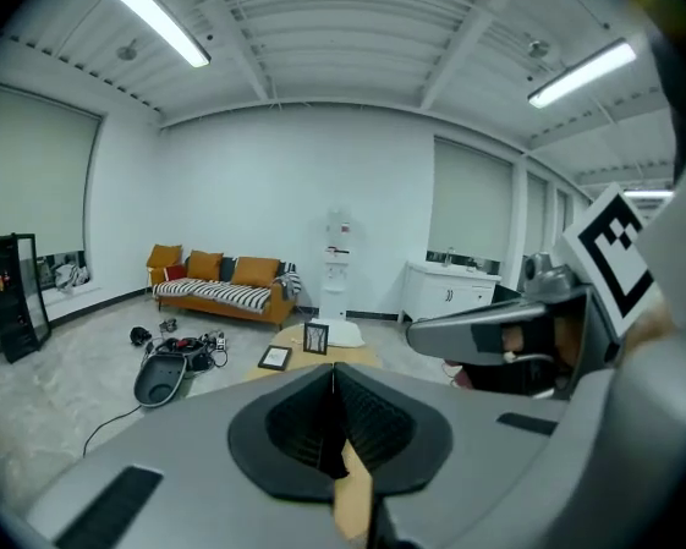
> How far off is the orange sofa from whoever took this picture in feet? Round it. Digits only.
5
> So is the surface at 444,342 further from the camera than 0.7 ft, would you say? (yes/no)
no
